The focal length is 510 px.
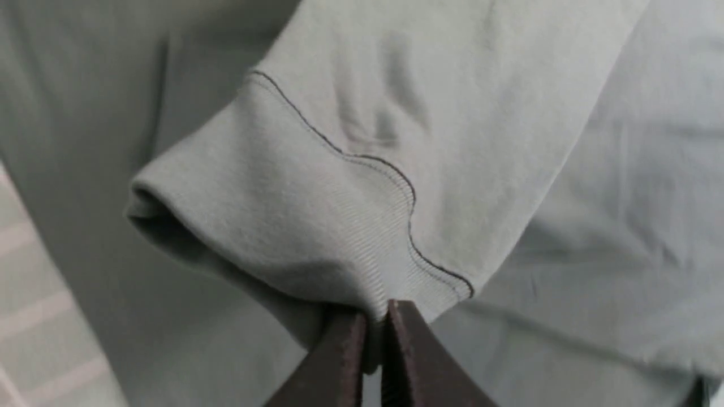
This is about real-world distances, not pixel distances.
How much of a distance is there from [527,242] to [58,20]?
293 mm

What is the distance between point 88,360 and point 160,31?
169 millimetres

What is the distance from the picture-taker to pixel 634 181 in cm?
36.8

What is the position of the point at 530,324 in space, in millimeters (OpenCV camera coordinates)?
(110, 76, 338)

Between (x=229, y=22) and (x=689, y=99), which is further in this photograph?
(x=689, y=99)

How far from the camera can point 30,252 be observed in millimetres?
246

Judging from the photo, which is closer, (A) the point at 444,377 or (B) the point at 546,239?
(A) the point at 444,377

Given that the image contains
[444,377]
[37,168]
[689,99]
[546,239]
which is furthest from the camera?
[689,99]

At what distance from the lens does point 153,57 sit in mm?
259

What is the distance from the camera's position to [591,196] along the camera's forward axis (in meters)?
0.355

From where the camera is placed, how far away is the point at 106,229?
255 mm

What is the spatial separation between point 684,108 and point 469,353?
247 millimetres

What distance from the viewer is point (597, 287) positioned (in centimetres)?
35.3

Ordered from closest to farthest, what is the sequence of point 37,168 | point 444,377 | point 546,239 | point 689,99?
1. point 444,377
2. point 37,168
3. point 546,239
4. point 689,99

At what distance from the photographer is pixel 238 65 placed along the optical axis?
0.880 feet

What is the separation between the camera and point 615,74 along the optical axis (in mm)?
360

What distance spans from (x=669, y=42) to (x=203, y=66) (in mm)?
331

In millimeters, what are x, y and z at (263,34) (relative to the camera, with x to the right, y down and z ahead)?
(-54, -94, 272)

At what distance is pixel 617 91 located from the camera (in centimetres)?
36.1

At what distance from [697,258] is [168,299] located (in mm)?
372

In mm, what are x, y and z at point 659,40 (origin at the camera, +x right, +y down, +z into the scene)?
(215, -124, 373)

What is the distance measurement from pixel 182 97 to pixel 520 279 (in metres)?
0.232

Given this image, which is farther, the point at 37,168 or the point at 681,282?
the point at 681,282
